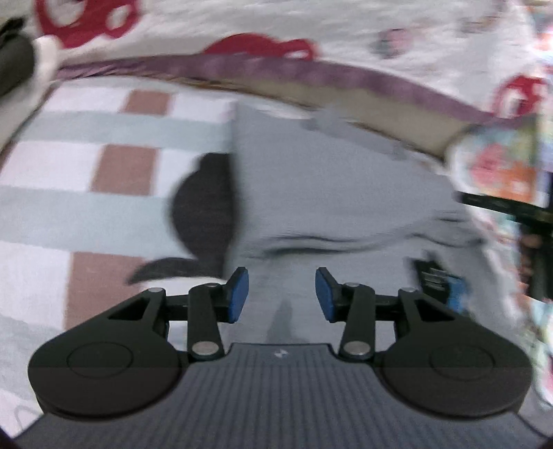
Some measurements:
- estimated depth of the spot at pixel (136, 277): 17.9cm
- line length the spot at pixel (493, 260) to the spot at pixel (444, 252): 27.6cm
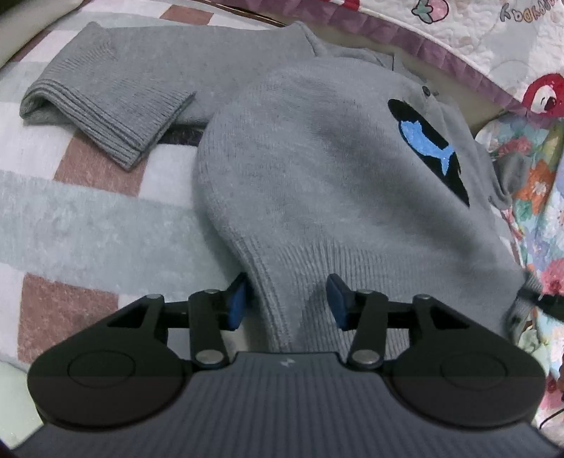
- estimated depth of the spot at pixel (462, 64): 38.0cm
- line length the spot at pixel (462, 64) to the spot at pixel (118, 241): 64.5cm
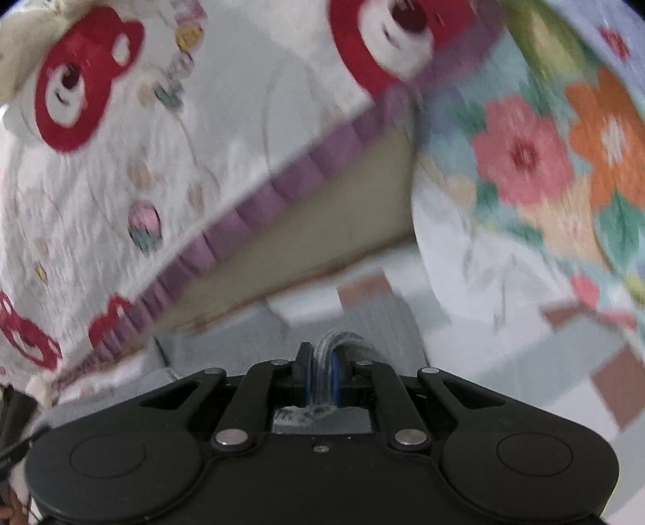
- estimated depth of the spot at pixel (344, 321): 33.3cm
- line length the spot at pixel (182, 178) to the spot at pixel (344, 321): 27.7cm
